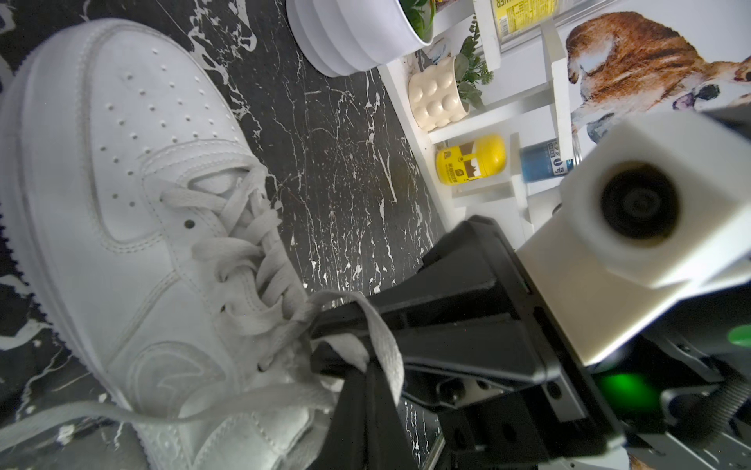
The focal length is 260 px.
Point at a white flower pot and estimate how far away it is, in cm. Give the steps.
Pixel: (436, 105)
Endpoints: (409, 101), (457, 88)
Size in the image = √((457 − 409)² + (101 − 88)²) = 50 px
Physical size ≈ 8.0 cm
Depth = focal length × physical size / size in the image = 260 × 8.0 / 50 = 41.6 cm
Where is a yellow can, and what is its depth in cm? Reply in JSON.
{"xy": [473, 160], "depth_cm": 48.7}
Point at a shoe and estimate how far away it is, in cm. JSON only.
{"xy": [139, 217], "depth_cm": 10.8}
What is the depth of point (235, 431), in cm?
9.8
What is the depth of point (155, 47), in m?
0.12
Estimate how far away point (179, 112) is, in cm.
12.3
